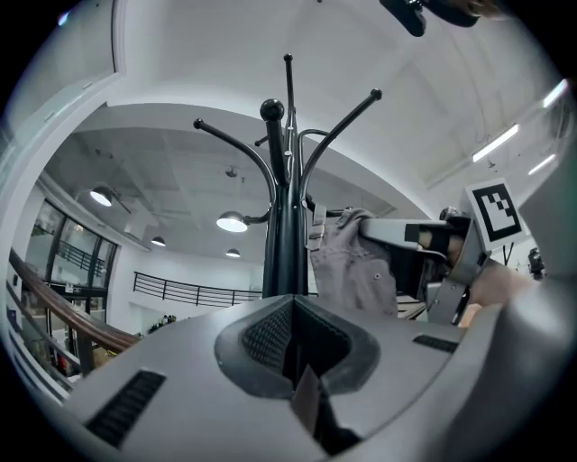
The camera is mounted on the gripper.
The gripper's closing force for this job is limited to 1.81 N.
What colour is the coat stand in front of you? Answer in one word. Black
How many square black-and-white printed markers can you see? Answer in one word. One
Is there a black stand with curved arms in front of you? Yes, a black stand with curved arms is in front of you.
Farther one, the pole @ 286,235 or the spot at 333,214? the spot at 333,214
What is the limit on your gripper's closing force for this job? 1.81 N
